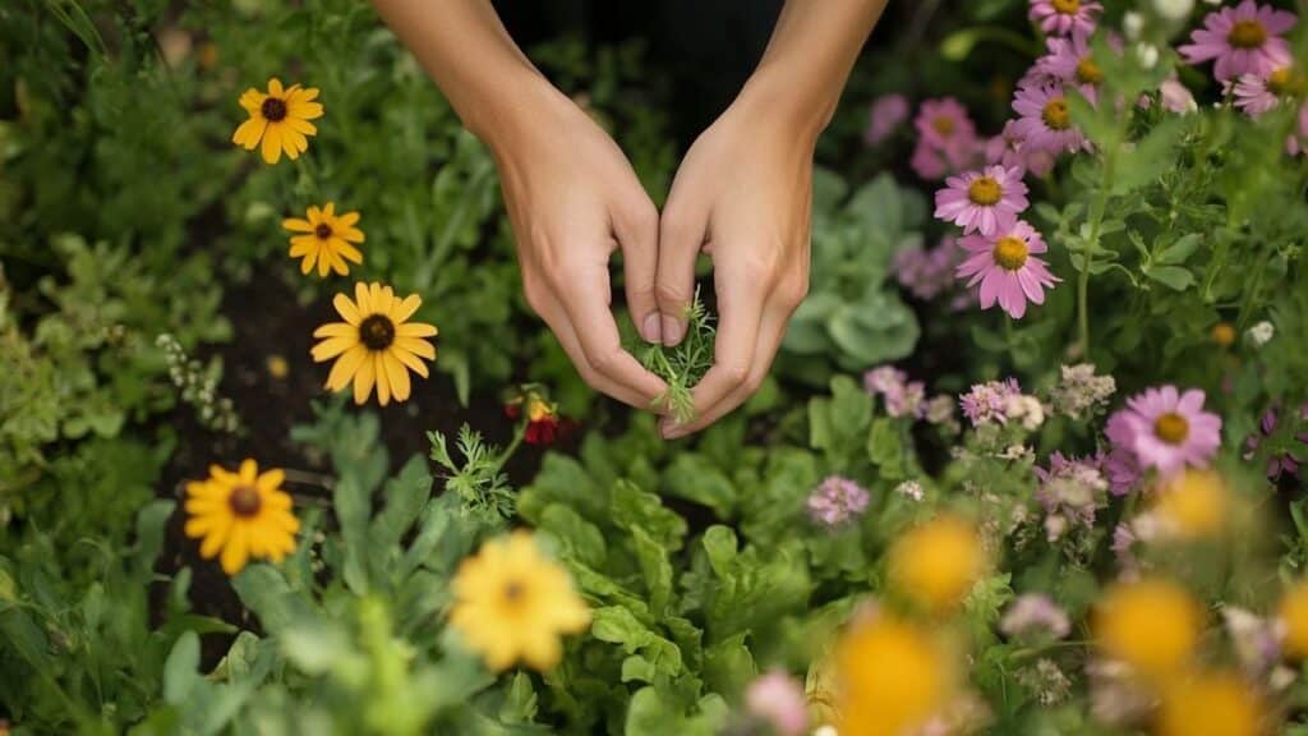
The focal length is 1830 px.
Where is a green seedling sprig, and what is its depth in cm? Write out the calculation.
Position in the image: (684, 362)
Endpoints: (668, 413), (699, 290)
Span in pixels = √((699 − 668)² + (413 − 290)²) = 127 px
True span ≈ 7.7 cm
Distance = focal length × true span ÷ span in pixels = 1830 × 7.7 ÷ 127 = 111.0 cm
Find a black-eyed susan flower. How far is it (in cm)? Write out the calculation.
Position in the image: (515, 603)
Endpoints: (475, 556), (560, 658)
Span in pixels = √((560 − 475)² + (658 − 556)²) = 133 px
True span ≈ 6.0 cm
Distance = focal length × true span ÷ span in pixels = 1830 × 6.0 ÷ 133 = 82.6 cm
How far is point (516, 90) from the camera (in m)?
1.111
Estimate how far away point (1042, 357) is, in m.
1.278
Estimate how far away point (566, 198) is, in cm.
108.4
